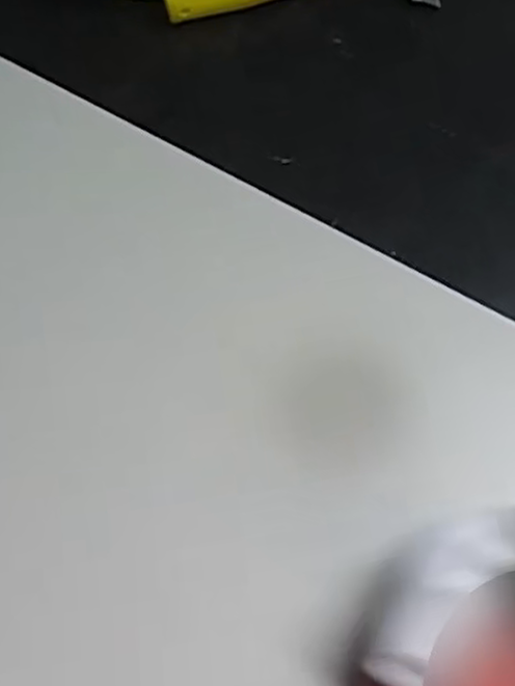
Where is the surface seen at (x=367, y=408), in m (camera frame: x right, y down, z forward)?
(0.067, 0.039, 0.463)

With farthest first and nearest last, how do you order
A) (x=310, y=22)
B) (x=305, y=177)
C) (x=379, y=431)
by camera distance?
(x=310, y=22) → (x=305, y=177) → (x=379, y=431)

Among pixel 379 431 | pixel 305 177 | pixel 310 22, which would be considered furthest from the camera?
pixel 310 22

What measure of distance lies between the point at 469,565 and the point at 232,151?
306 millimetres

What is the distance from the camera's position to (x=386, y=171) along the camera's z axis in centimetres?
49.8

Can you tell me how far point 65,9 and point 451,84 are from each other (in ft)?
0.989

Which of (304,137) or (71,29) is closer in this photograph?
(304,137)

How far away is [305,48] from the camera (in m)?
0.547

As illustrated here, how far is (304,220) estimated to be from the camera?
47.8 cm

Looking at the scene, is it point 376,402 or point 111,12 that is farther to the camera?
point 111,12

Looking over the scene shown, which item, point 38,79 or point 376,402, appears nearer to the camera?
point 376,402

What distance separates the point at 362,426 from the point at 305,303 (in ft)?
0.283

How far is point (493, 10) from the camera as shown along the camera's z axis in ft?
1.902

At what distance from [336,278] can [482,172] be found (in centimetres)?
13.1

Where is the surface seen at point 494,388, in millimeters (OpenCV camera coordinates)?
(138, 27, 435)

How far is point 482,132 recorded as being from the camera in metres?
0.512

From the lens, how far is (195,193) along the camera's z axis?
51.4 centimetres

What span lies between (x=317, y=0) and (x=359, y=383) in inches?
12.24

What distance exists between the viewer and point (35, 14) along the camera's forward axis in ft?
1.953

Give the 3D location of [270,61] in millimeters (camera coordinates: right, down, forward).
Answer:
(9, -203, 535)

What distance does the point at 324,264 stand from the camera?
1.574ft

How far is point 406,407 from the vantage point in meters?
0.453

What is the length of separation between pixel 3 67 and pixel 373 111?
26.7cm
